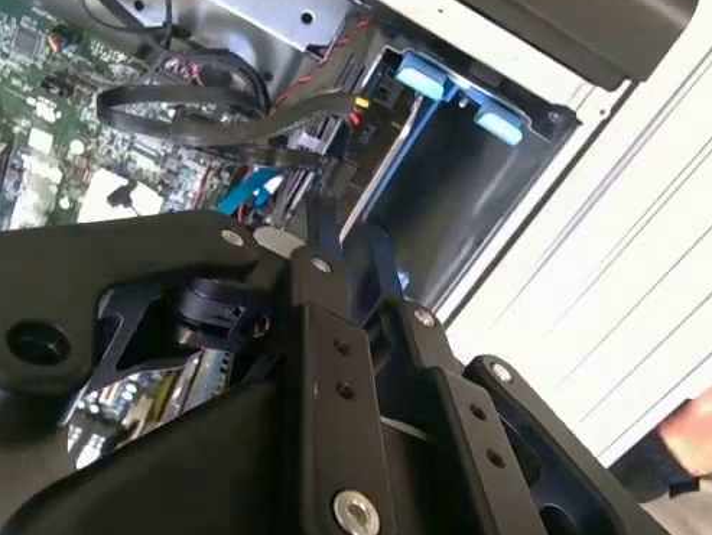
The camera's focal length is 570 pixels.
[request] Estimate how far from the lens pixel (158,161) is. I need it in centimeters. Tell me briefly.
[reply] In this image, the depth of pixel (158,161) is roughly 34.7 centimeters.
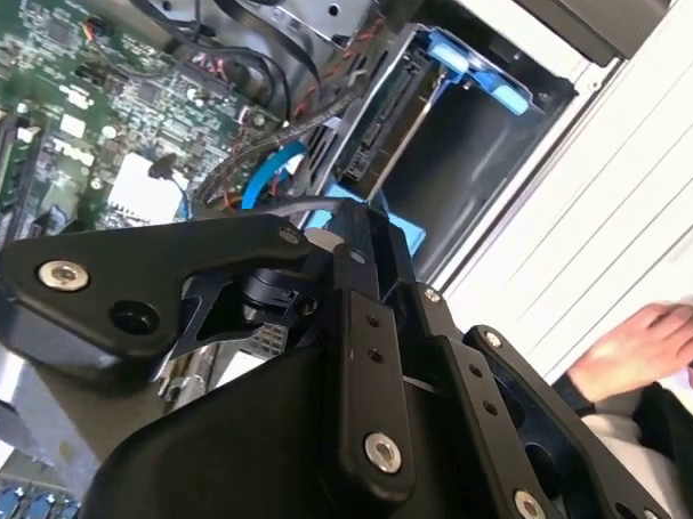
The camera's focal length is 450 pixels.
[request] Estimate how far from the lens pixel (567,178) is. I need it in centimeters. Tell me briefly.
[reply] In this image, the depth of pixel (567,178) is roughly 37.0 centimeters.
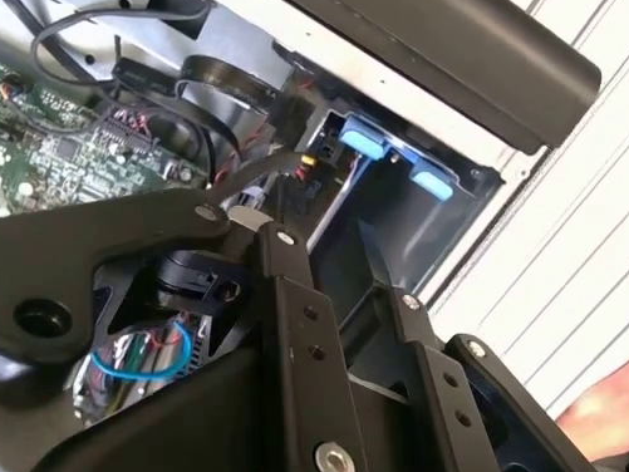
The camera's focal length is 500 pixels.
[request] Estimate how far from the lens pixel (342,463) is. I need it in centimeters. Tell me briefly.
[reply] In this image, the depth of pixel (342,463) is roughly 6.6 centimeters.
